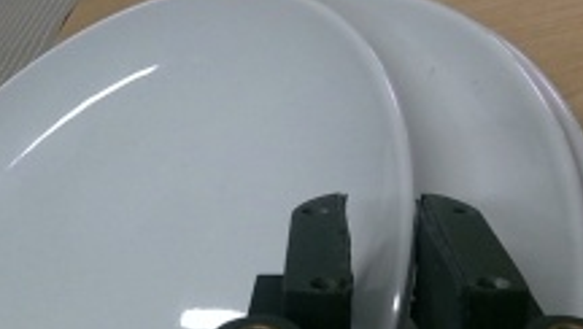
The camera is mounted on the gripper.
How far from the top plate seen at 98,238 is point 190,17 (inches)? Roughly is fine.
The distance is about 3 inches.

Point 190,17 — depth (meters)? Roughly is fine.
The depth is 0.19 meters.

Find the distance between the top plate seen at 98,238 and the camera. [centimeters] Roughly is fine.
That's 19 centimeters.

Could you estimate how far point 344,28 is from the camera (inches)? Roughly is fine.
Point 344,28 sits about 6 inches away.

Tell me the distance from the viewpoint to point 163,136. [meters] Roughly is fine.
Maybe 0.19 meters.

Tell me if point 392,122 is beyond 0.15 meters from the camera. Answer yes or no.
no

